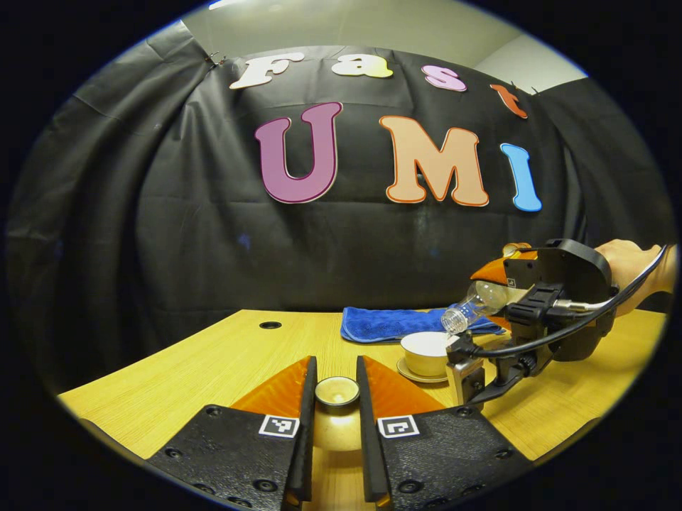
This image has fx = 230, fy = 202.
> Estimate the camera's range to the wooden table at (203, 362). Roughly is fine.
Around 11 in.
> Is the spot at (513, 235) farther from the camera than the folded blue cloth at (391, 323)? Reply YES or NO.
YES
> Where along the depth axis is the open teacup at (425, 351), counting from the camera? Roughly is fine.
Around 9 in.
